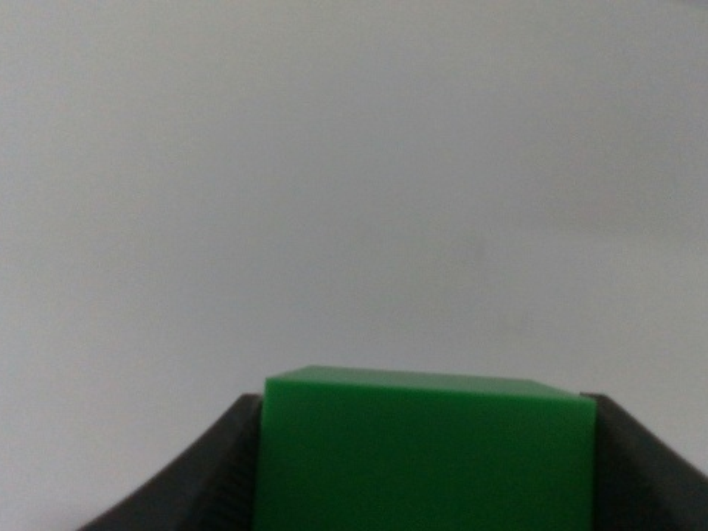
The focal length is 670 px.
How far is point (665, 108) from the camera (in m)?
0.31
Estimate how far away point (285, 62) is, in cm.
30.0
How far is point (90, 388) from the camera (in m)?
0.28
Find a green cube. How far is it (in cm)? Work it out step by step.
Pixel: (401, 450)
Edge pixels: (260, 448), (592, 448)
Size in pixels = 592 - 260 = 332 px
Real size ≈ 5.1 cm
Distance = focal length * real size / size in pixels = 670 * 5.1 / 332 = 10.3 cm
